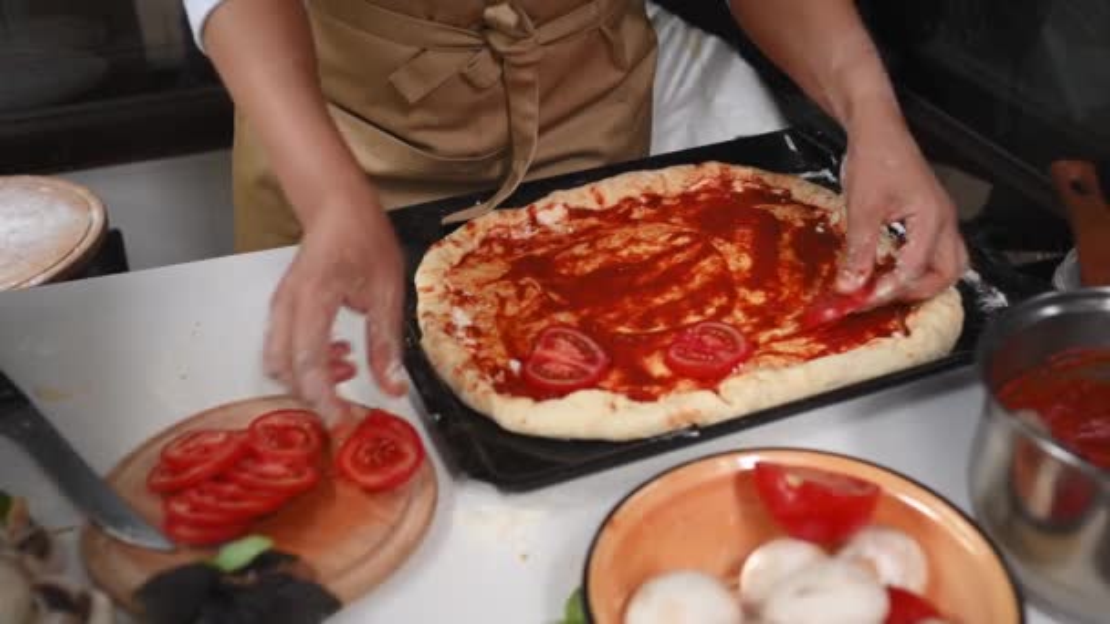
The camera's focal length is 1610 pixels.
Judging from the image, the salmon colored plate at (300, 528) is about 20 cm long.
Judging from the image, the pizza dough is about 40 cm long.
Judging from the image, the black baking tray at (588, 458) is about 41 cm long.
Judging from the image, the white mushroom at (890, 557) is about 5 cm long.
